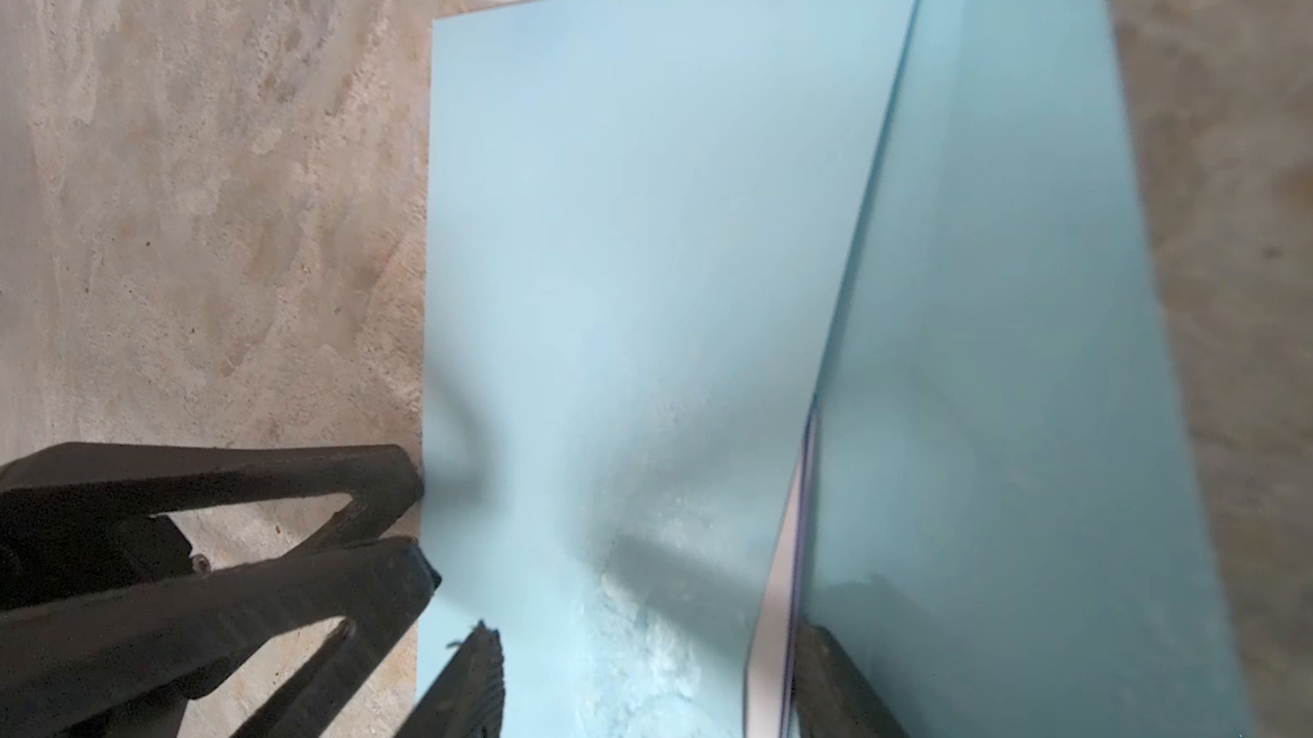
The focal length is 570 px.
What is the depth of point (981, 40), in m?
0.078
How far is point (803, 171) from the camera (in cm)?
9.1
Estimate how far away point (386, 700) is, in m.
0.165
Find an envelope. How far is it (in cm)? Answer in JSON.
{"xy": [780, 179], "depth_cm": 9.3}
